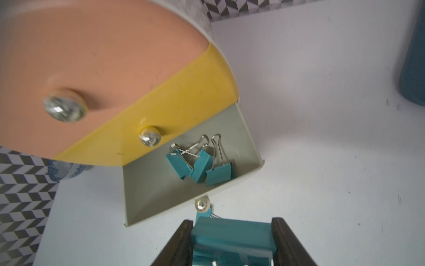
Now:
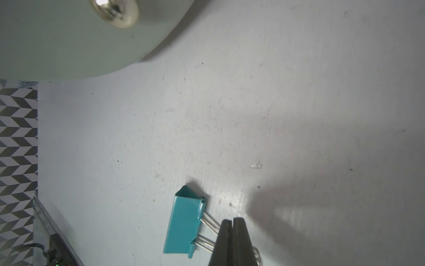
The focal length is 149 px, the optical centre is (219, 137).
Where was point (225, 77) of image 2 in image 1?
[229, 217]
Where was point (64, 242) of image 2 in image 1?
out of view
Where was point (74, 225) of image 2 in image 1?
out of view
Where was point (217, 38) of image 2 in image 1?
[226, 199]
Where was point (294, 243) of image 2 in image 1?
out of view
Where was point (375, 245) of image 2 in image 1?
out of view
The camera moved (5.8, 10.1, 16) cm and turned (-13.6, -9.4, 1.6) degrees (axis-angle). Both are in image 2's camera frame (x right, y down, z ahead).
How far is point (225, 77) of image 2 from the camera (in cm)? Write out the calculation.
Same point in image 1: (229, 217)
Lens distortion: small, but non-square pixels can throw off triangulation
Depth by eye ≈ 10.4 cm
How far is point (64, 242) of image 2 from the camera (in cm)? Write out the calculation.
Same point in image 1: out of view, so can't triangulate
Depth by eye ≈ 29.0 cm
